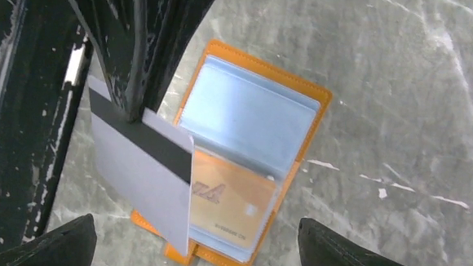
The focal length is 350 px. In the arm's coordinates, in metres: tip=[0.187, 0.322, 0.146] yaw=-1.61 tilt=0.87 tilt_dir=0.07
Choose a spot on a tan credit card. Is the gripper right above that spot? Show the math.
Tan credit card: at (231, 192)
Spot straight below the gripper: (194, 227)
Error right in the picture ≈ 0.007 m
Error up in the picture ≈ 0.010 m
Picture right, in the arm's axes = (cos(yaw), sin(yaw)) = (cos(-1.61), sin(-1.61)) = (-0.039, -0.999)
Picture up, in the arm's axes = (-sin(yaw), cos(yaw)) = (0.999, -0.039)
Move = error right · picture right + error up · picture up = 0.007 · (-0.039, -0.999) + 0.010 · (0.999, -0.039) = (0.010, -0.007) m
Target = tip + move = (0.187, 0.322) + (0.010, -0.007) = (0.197, 0.315) m
Length of the move = √(0.010² + (-0.007)²) = 0.012 m
Lined up (within 0.02 m)? 0.012 < 0.02, so yes
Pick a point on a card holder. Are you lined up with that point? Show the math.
Card holder: at (253, 108)
Spot straight below the gripper: (194, 227)
Error right in the picture ≈ 0.023 m
Error up in the picture ≈ 0.074 m
Picture right, in the arm's axes = (cos(yaw), sin(yaw)) = (cos(-1.61), sin(-1.61)) = (-0.039, -0.999)
Picture up, in the arm's axes = (-sin(yaw), cos(yaw)) = (0.999, -0.039)
Move = error right · picture right + error up · picture up = 0.023 · (-0.039, -0.999) + 0.074 · (0.999, -0.039) = (0.073, -0.026) m
Target = tip + move = (0.187, 0.322) + (0.073, -0.026) = (0.260, 0.296) m
Length of the move = √(0.073² + (-0.026)²) = 0.077 m
Lined up (within 0.02 m)? 0.077 ≥ 0.02, so no
